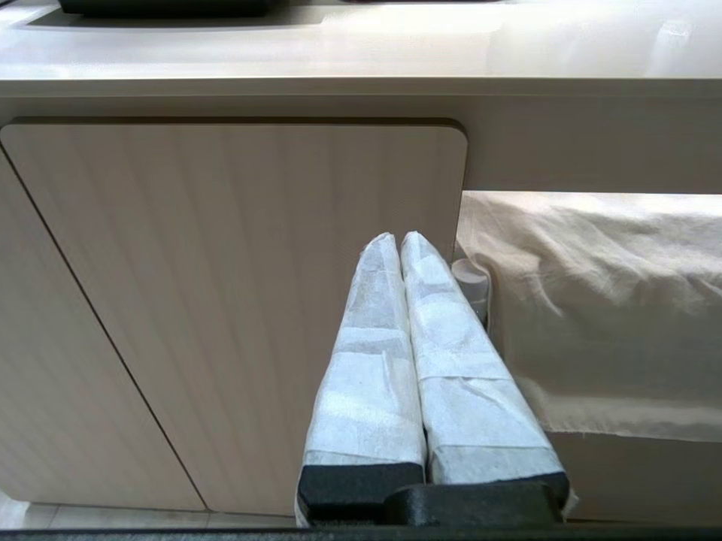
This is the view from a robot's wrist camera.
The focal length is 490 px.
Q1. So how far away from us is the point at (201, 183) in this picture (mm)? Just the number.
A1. 444

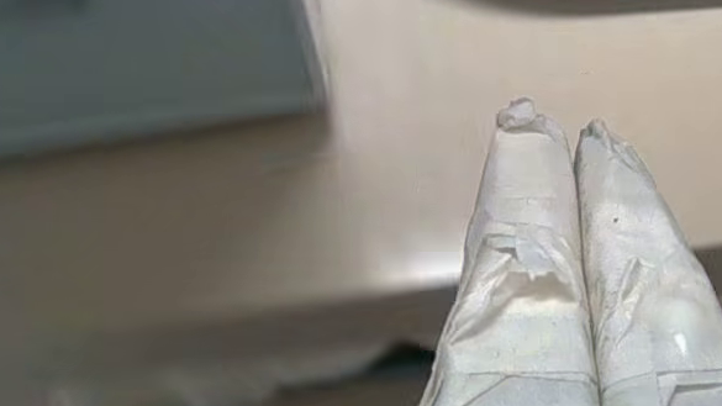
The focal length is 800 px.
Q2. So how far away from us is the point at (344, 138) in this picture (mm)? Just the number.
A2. 337

